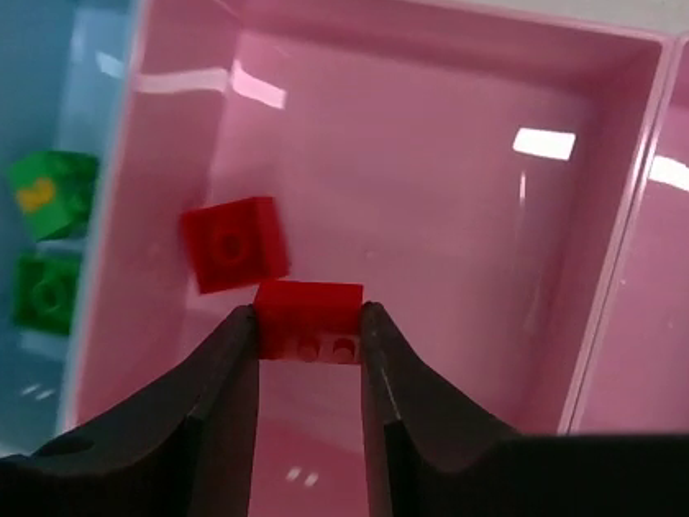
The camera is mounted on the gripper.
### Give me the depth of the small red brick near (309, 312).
5.5 inches

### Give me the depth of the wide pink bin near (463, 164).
9.5 inches

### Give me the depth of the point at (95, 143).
10.8 inches

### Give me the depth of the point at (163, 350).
10.2 inches

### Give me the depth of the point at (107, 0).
10.1 inches

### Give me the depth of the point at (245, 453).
4.5 inches

